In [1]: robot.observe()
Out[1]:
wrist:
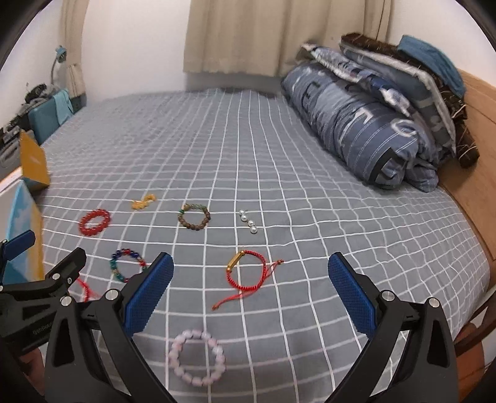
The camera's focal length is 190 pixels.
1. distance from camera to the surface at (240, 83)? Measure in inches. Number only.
39.7
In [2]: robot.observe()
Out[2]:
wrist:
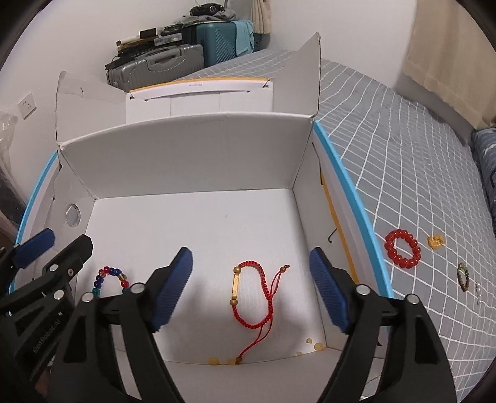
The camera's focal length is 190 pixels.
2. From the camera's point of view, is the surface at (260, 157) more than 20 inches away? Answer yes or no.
no
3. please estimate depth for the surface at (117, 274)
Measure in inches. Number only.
6.9
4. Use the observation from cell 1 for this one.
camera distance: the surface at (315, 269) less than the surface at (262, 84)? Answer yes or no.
yes
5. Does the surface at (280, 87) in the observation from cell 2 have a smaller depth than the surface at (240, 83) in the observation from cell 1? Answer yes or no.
yes
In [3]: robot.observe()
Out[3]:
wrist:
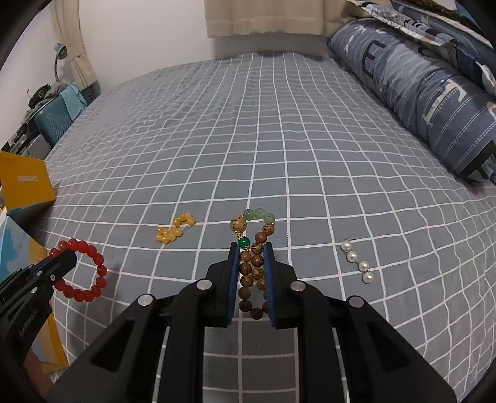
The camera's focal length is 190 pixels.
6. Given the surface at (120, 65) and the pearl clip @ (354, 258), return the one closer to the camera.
pearl clip @ (354, 258)
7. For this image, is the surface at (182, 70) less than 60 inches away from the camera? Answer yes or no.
yes
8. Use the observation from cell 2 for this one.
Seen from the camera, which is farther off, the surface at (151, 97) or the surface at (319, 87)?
surface at (151, 97)
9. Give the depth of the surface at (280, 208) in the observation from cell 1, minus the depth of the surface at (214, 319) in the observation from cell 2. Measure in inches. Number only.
7.8
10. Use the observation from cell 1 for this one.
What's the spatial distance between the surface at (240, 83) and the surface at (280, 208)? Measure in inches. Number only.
38.7
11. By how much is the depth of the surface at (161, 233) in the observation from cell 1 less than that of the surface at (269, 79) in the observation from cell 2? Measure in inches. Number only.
3.1
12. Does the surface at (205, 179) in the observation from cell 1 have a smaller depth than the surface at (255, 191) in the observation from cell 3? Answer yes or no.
no
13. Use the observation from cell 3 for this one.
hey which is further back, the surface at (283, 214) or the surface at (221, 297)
surface at (283, 214)
